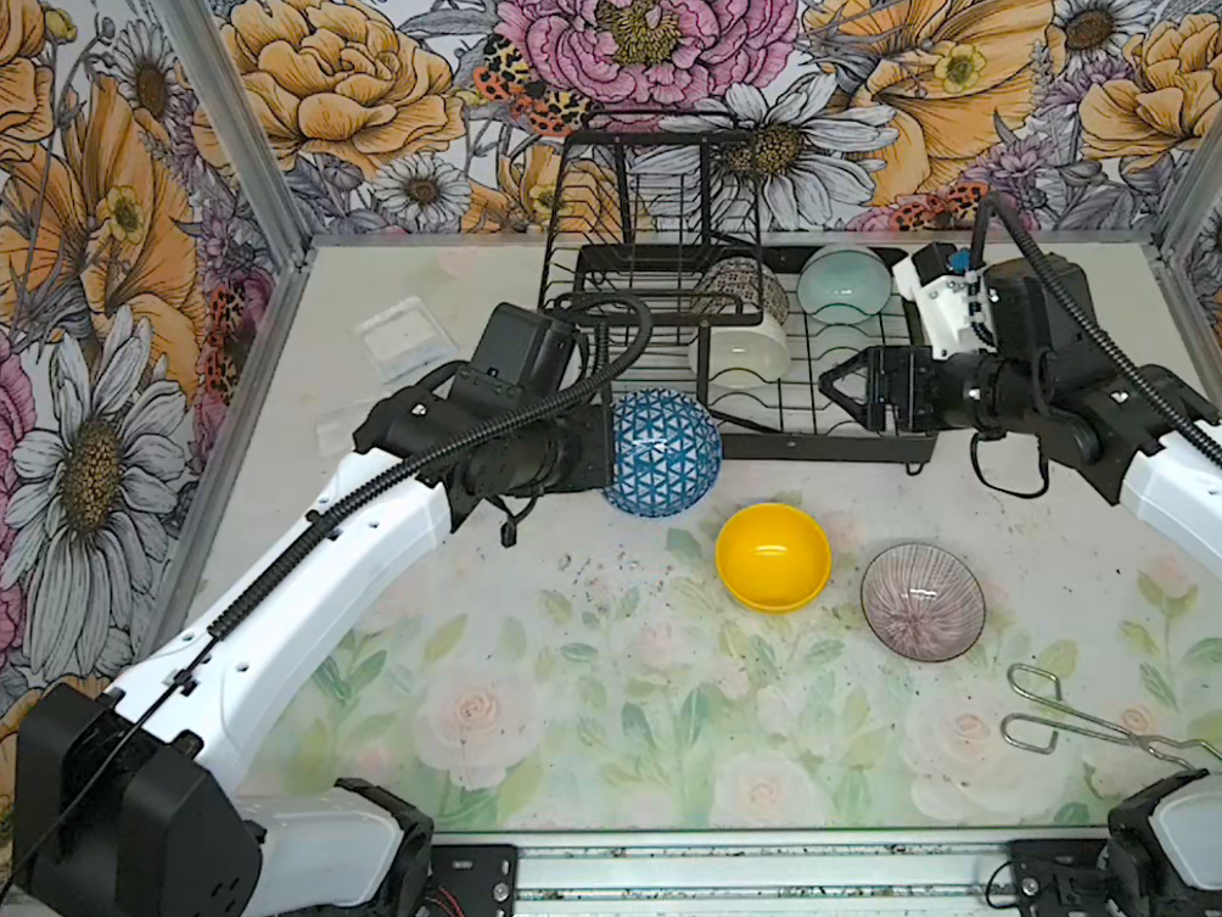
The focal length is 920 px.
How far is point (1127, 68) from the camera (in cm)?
108.5
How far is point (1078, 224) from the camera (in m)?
1.287
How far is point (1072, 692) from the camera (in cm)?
86.2
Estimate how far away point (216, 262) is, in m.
1.098
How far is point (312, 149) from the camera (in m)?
1.166
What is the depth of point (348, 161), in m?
1.186
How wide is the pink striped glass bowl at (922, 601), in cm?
11.9
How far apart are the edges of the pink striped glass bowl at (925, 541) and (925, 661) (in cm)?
11.1
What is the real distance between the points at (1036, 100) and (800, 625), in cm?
68.0
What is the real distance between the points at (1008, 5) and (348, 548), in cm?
88.3
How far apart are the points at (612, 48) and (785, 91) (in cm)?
21.1
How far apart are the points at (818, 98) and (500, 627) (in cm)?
69.3
